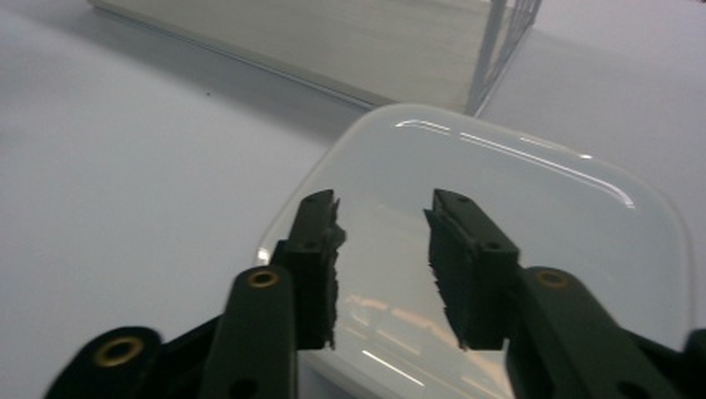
Operator: How much distance separates the camera from the glossy container at [533, 216] in cm?
Robot: 20 cm
Operator: Which is the far one, point [200, 260] or point [673, 17]?
Robot: point [673, 17]
Operator: What's the spatial distance between point [347, 70] and the glossy container at [533, 216] in cm?
Robot: 16 cm
